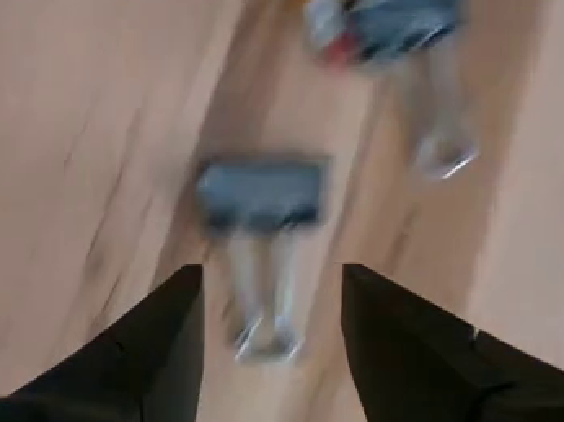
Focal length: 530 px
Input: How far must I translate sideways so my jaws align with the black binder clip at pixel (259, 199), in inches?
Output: 0.1 in to the left
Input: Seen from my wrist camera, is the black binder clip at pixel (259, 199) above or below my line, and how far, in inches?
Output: 0.2 in up
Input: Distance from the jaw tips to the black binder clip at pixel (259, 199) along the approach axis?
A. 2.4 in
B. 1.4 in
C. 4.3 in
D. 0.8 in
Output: B
